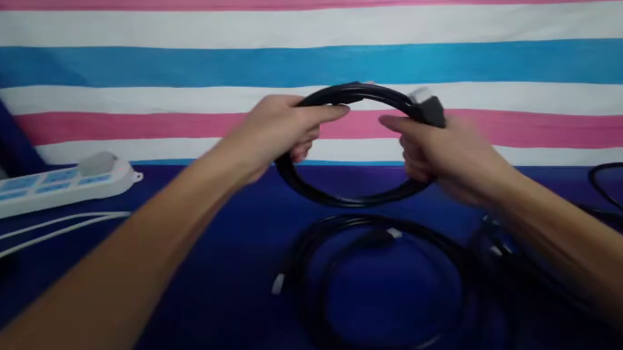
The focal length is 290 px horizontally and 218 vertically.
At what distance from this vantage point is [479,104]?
39.0 centimetres

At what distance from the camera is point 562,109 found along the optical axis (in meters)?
0.376

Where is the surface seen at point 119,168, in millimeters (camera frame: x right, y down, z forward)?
(-266, -13, 414)

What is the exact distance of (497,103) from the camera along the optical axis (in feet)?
1.267

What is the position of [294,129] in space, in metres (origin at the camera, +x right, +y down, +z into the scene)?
(-0.012, -0.040, 0.190)

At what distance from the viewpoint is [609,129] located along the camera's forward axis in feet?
1.284

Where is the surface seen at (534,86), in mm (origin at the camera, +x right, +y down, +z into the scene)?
(311, -158, 364)

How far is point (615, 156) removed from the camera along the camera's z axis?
18.03 inches

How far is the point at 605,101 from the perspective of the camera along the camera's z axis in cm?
36.1

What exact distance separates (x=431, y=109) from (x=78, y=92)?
475 millimetres

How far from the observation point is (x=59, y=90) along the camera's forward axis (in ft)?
1.291

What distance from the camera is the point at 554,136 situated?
15.95 inches

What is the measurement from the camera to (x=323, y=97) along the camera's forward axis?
0.699 ft
